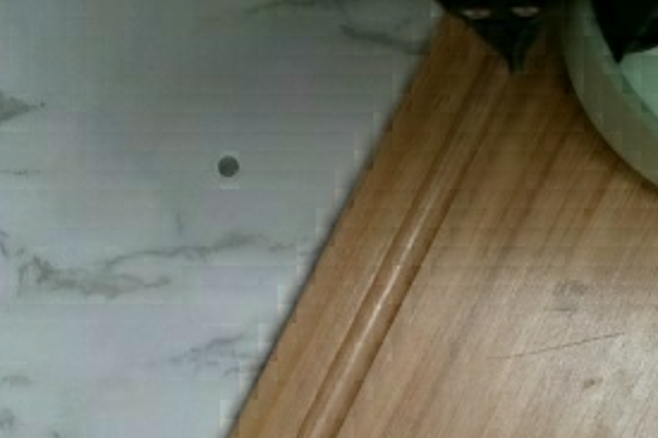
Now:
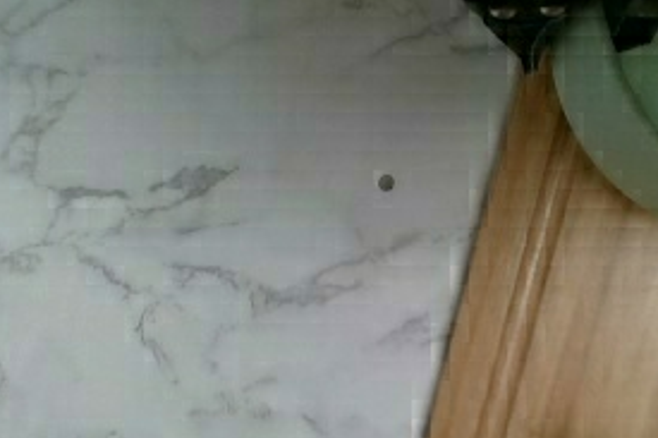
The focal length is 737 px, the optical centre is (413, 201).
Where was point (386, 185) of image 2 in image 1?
[227, 170]
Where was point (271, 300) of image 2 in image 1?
[47, 279]
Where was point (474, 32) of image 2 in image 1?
[374, 15]
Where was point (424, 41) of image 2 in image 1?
[313, 12]
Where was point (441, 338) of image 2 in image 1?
[251, 369]
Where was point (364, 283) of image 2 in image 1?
[172, 283]
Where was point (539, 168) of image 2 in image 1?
[412, 190]
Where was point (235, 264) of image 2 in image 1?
[11, 225]
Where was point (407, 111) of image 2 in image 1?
[274, 88]
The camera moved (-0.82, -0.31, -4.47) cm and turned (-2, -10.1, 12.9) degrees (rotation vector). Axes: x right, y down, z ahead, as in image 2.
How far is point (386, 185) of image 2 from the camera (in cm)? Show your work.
In image 1: (227, 170)
Lens distortion: small
Corrected for the turn = (227, 170) rotated by (2, 10.1, -12.9) degrees = (354, 172)
Shift in x = 354 − 386 = -32 px
Pixels from centre = 354 − 413 = -59 px
Depth = (focal length × move right − pixels from centre × move ahead) ÷ shift = (737 × (-0.82) − (-59) × (-4.47)) ÷ (-32) = (-604.34 − 263.73) ÷ (-32) = -868.07 ÷ (-32) = 27.1 cm
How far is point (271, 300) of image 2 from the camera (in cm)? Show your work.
In image 1: (47, 279)
Lens distortion: small
Corrected for the turn = (47, 279) rotated by (2, 10.1, -12.9) degrees = (219, 309)
Shift in x = 219 − 271 = -52 px
Pixels from centre = 219 − 413 = -194 px
Depth = (focal length × move right − pixels from centre × move ahead) ÷ shift = (737 × (-0.82) − (-194) × (-4.47)) ÷ (-52) = (-604.34 − 867.18) ÷ (-52) = -1471.52 ÷ (-52) = 28.3 cm
